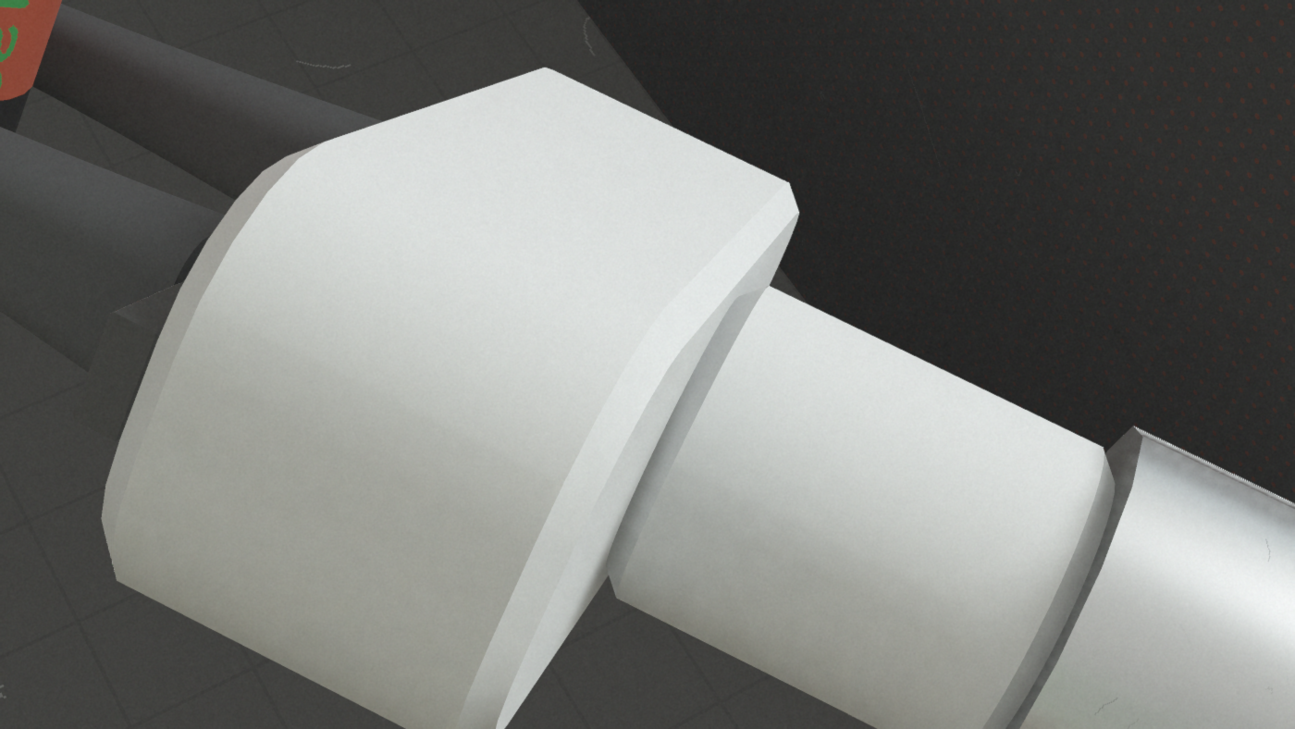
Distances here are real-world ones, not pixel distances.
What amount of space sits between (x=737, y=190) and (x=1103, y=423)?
2.380 feet

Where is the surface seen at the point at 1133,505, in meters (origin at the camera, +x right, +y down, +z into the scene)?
(0.058, 0.017, 0.246)

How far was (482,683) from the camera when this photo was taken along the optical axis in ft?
0.688

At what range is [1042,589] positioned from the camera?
245 millimetres

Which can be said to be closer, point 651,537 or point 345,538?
point 345,538

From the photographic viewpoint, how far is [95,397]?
213 millimetres

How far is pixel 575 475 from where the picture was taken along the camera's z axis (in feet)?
0.666

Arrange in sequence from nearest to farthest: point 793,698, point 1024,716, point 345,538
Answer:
1. point 345,538
2. point 1024,716
3. point 793,698

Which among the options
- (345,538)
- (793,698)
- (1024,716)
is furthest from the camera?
(793,698)

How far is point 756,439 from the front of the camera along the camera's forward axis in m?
0.248

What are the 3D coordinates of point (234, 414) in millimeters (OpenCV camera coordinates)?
(-42, 5, 207)

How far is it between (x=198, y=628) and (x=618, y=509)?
42.2 centimetres

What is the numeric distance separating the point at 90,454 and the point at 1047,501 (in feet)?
1.559

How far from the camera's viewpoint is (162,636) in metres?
0.632

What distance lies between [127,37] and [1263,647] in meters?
0.186

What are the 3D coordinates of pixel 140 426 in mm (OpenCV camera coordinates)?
(-52, 6, 210)

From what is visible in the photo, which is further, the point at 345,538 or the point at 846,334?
the point at 846,334

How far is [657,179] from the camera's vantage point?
0.274m

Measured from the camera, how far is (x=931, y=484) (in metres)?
0.248

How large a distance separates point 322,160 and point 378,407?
0.030 m

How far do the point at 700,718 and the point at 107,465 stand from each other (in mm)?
208

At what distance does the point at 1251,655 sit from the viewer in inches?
9.42
